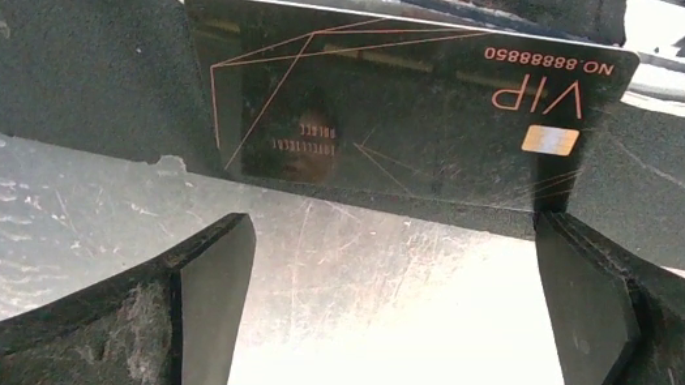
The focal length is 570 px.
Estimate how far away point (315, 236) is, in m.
0.161
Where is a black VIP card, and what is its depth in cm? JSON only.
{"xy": [379, 105], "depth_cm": 12.2}
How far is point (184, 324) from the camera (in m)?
0.103
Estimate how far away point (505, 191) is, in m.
0.141
